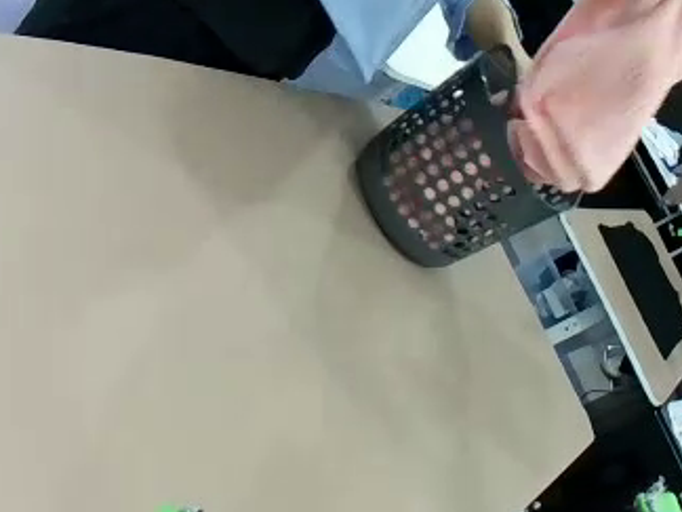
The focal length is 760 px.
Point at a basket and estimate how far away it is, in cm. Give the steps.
Position in the image: (445, 184)
Edges: (424, 102), (494, 244)
Apparent span = √((494 - 424)² + (244 - 102)²) = 158 px
Real span ≈ 18.5 cm
Distance = focal length × real span / apparent span = 760 × 18.5 / 158 = 89.0 cm
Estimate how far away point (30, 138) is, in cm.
53.6
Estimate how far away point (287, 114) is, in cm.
86.9
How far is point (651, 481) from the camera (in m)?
2.04
